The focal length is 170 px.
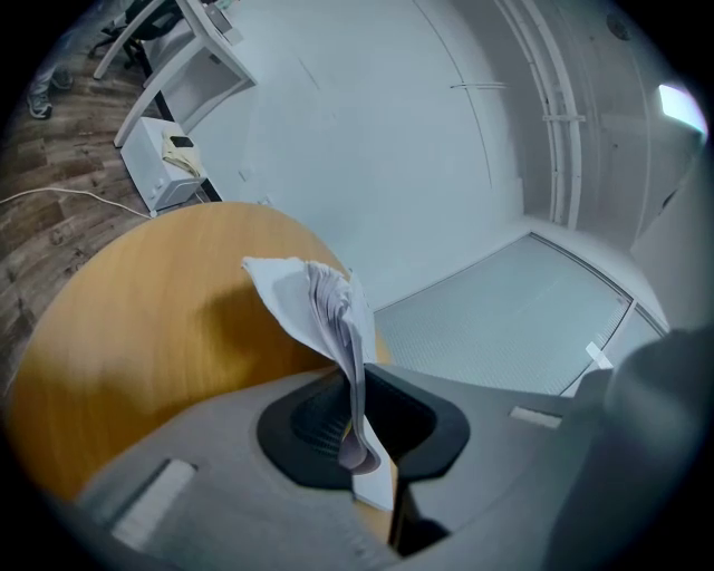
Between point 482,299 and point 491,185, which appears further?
point 491,185

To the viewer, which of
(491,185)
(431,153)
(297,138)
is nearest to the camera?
(297,138)

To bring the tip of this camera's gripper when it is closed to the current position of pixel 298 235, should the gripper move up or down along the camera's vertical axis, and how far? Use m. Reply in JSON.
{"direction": "up", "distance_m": 0.148}

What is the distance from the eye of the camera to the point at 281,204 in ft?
3.610

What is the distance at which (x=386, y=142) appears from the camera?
3.101 feet

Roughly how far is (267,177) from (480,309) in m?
1.696

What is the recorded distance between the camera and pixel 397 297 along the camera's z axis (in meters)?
1.334

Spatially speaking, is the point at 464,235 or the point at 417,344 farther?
the point at 464,235

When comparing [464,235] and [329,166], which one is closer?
[329,166]

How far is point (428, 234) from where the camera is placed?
1347 mm

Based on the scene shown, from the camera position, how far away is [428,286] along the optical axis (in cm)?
129.9

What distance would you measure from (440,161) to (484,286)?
0.995 meters

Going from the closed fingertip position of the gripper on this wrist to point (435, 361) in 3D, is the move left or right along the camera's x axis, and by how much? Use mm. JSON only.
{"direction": "right", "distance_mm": 452}

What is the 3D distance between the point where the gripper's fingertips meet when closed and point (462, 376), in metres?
0.939

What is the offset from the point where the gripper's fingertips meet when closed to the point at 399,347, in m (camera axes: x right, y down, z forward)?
(0.282, 0.359, 0.926)

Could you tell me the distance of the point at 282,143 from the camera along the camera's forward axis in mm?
877

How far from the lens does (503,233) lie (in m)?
1.278

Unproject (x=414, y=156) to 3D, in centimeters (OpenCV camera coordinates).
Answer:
(42.6, -92.1, 100.9)

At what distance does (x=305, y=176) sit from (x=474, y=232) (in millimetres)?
1545

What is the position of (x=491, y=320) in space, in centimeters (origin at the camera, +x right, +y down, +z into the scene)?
(83.6, 22.5, 85.9)

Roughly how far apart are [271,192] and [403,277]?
126.5 centimetres

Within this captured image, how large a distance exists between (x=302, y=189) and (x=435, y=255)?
1247 millimetres

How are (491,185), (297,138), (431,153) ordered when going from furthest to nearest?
1. (491,185)
2. (431,153)
3. (297,138)

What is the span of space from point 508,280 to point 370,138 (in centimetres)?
138.6

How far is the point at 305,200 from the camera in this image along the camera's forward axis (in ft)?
3.629

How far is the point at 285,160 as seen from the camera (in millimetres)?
940

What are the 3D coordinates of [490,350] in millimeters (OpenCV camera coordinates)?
(743, 369, 747)
